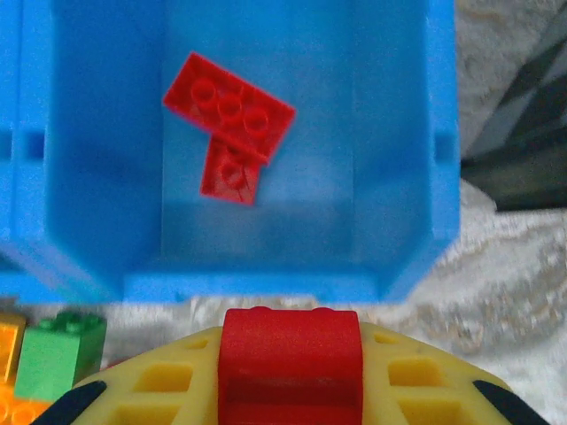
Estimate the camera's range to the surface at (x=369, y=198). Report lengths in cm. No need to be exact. 19 cm
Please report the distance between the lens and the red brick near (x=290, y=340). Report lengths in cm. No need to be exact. 7 cm
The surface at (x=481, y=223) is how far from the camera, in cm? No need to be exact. 23 cm
